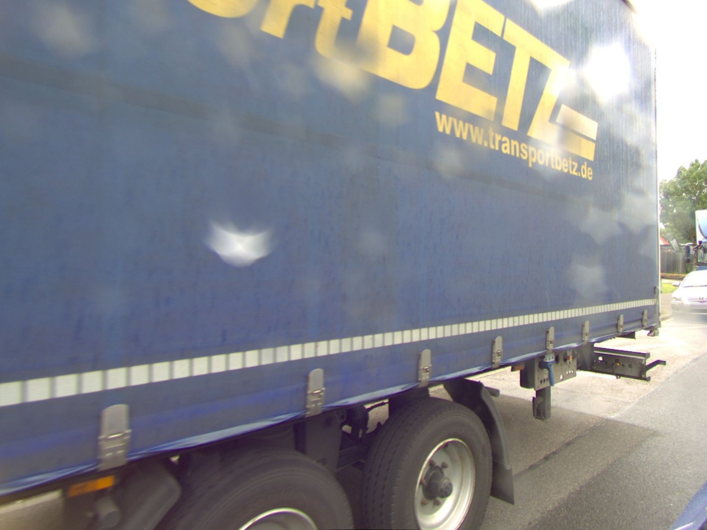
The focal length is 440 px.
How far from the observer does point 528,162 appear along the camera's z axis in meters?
2.48

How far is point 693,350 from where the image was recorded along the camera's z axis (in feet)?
24.4

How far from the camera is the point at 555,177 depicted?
8.84 feet

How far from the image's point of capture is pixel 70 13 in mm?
1134

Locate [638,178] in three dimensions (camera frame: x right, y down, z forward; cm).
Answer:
(238, -69, 356)

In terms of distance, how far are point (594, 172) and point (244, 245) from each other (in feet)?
8.93

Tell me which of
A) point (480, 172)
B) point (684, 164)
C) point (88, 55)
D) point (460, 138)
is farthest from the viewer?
point (684, 164)

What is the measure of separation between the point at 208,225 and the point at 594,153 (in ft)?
9.21

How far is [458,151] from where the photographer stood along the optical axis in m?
2.09

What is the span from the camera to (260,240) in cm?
126

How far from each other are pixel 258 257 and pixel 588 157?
265 cm

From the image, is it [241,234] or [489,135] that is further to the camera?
[489,135]

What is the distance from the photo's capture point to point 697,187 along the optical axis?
40051 mm

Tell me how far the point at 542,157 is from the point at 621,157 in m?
1.25

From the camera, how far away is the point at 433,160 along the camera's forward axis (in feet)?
5.82

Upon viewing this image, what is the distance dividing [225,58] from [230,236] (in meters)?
0.48

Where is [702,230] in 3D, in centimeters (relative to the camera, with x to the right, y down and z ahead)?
(1407, -134, 1711)

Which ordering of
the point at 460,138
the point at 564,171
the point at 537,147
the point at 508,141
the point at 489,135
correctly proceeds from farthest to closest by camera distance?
the point at 564,171, the point at 537,147, the point at 508,141, the point at 489,135, the point at 460,138

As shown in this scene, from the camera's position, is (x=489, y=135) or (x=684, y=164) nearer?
(x=489, y=135)

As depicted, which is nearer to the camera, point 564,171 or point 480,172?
point 480,172

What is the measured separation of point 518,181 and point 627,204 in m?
1.62

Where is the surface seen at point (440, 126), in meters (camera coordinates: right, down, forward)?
(0.36, -0.54, 1.77)

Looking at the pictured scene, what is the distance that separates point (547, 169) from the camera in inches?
103
